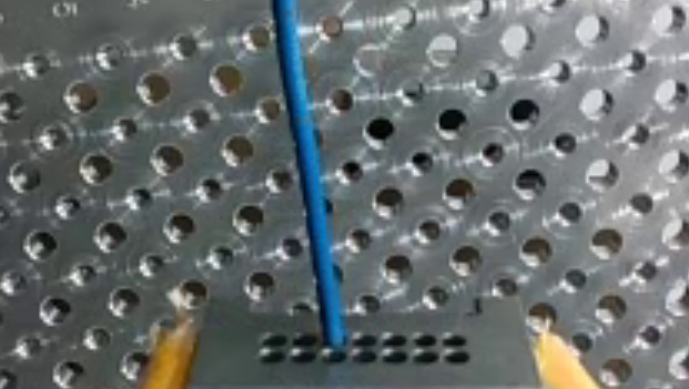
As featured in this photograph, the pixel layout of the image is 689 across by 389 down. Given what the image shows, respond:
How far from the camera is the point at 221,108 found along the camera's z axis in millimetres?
276

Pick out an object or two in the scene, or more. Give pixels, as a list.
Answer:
- connector (364, 374)

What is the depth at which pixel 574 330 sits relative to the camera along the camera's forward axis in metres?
0.29

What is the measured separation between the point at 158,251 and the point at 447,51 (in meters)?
0.10

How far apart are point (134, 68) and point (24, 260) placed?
0.07 m

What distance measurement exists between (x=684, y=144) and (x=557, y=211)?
39 mm

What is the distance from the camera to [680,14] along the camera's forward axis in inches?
10.70

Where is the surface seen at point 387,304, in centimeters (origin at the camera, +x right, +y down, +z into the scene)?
(1.3, 3.2, 29.1)

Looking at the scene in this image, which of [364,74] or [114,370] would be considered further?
[114,370]

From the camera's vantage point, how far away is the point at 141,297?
29.0cm

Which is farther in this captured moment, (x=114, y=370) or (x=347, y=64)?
(x=114, y=370)

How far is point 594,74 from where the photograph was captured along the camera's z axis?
274 mm

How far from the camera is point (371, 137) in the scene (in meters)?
0.28

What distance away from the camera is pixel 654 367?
0.29m

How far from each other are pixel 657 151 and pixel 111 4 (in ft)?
0.51

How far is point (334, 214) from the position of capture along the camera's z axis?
284 millimetres

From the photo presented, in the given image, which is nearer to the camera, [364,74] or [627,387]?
[364,74]

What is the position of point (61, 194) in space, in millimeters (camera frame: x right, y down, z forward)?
(-80, 0, 282)
